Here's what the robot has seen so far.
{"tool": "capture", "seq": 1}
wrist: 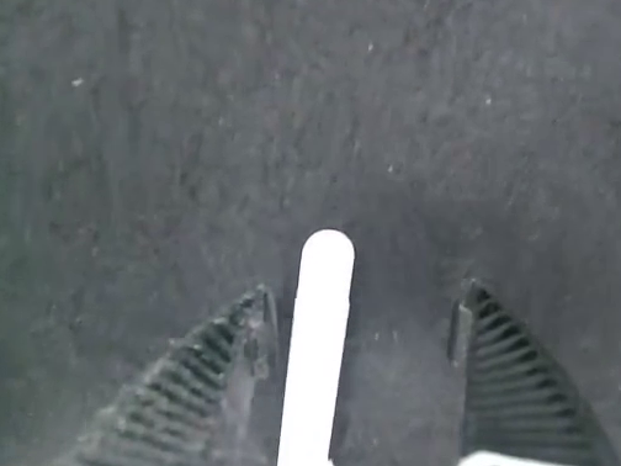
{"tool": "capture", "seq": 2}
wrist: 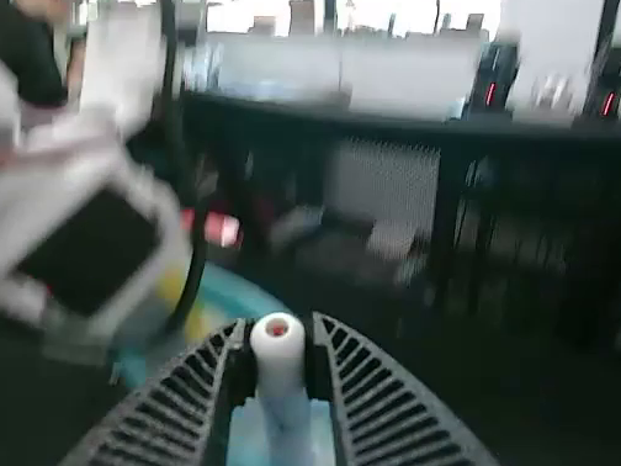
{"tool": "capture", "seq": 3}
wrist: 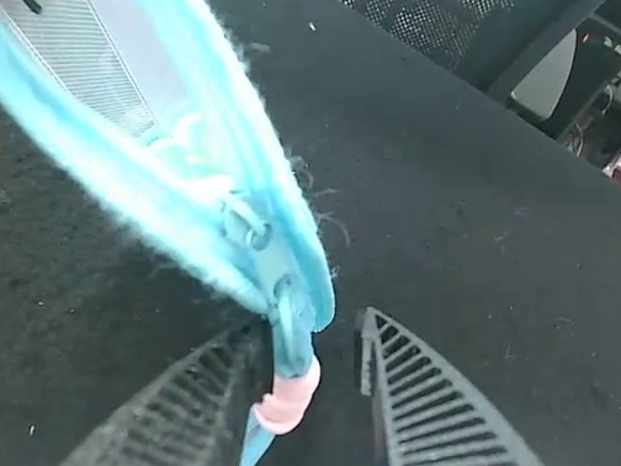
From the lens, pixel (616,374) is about 12.0 inches away.
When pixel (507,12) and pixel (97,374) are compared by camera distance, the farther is pixel (507,12).
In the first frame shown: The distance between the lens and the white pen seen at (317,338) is 5.2 inches.
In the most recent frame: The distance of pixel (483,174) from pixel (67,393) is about 10.9 inches.
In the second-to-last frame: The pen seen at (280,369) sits 5.0 inches from the camera.
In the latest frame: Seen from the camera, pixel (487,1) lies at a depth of 19.0 inches.
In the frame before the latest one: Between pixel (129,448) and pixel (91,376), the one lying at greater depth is pixel (91,376).
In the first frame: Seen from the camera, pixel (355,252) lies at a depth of 5.2 inches.
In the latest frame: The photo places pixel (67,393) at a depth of 9.2 inches.
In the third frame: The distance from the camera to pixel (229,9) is 16.0 inches.
